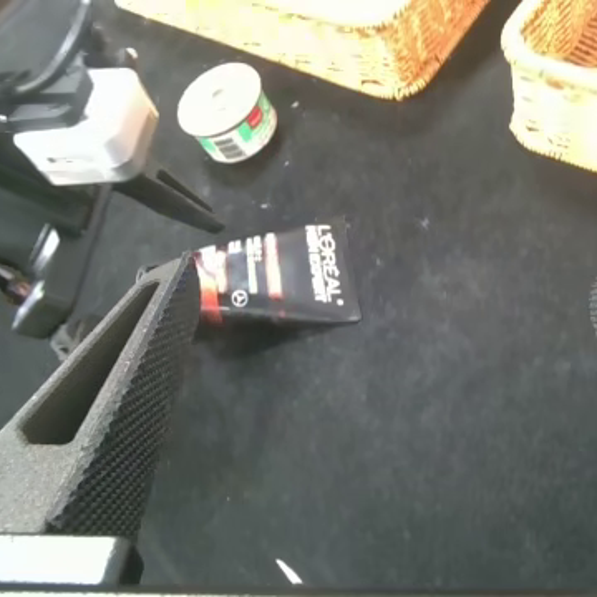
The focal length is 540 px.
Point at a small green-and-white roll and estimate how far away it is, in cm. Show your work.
Position in the image: (229, 113)
Edges: (199, 143), (261, 81)
Apparent size = √((261 − 199)² + (143 − 81)²) = 88 px
Real size ≈ 6.3 cm
Distance from the camera = focal length × real size / apparent size = 540 × 6.3 / 88 = 38.7 cm
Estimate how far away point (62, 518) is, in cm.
7.4
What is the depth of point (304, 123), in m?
0.40
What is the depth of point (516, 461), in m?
0.26
